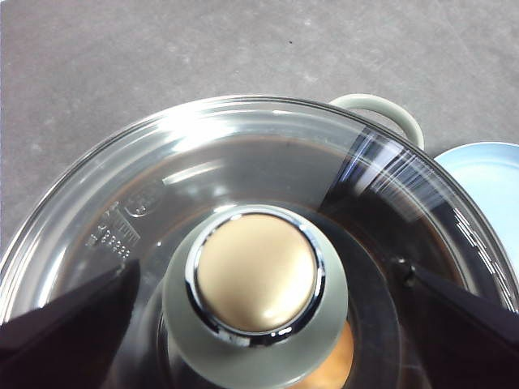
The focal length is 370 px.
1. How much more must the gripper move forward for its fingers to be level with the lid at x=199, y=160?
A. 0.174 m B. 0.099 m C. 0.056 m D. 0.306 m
B
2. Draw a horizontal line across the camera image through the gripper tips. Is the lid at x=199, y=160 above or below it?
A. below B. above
B
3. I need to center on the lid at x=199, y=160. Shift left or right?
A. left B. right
A
